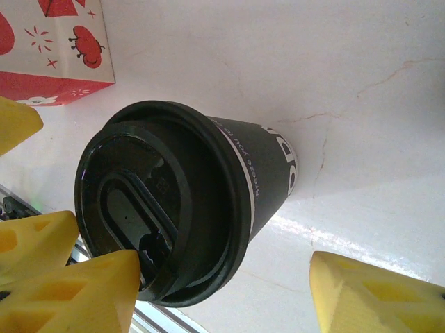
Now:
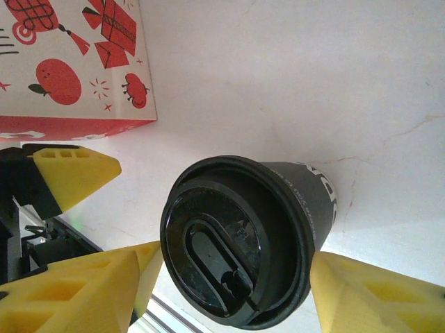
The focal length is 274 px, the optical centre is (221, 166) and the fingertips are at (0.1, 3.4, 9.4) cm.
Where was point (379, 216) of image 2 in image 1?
[351, 177]
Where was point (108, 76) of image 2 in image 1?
[50, 26]
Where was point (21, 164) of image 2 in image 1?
out of view
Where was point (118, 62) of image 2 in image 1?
[63, 11]
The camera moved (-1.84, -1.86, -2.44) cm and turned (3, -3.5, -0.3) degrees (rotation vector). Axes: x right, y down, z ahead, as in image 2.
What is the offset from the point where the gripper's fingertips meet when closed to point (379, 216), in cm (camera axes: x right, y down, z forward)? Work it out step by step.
In image 1: (351, 177)
Lens distortion: small
Without the rotation = (351, 177) rotated by (-3, 3.5, 0.3) degrees = (373, 193)
Parallax in y = 193 - 216 = -23 px
Pixels from centre = 193 - 166 = 27 px
Depth = (focal length · move down - pixels from centre · move ahead) / parallax = (274 · (-1.86) - 27 · (-2.44)) / (-23) = (-509.64 - (-65.88)) / (-23) = -443.76 / (-23) = 19.3 cm
Right of the camera ≈ 11.3 cm
Down from the camera ≈ 3.5 cm
From the fingertips = (right, down, depth) - fingertips = (11.3, 3.5, 19.3) - (0.1, 3.4, 9.4) = (11.2, 0.1, 9.9) cm
Between the fingers? no
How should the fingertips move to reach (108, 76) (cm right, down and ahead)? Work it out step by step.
In image 1: (50, 26)
Lens distortion: small
Without the rotation = (50, 26) rotated by (-3, 3.5, 0.3) degrees = (77, 47)
Parallax in x = 77 - 108 = -31 px
Pixels from centre = 77 - 221 = -144 px
Depth = (focal length · move right - pixels from centre · move ahead) / parallax = (274 · (-1.84) - (-144) · (-2.44)) / (-31) = (-504.16 - 351.36) / (-31) = -855.52 / (-31) = 27.6 cm
Right of the camera ≈ -11.5 cm
Down from the camera ≈ -9.2 cm
From the fingertips = (right, down, depth) - fingertips = (-11.5, -9.2, 27.6) - (0.1, 3.4, 9.4) = (-11.6, -12.6, 18.2) cm
Between the fingers? no
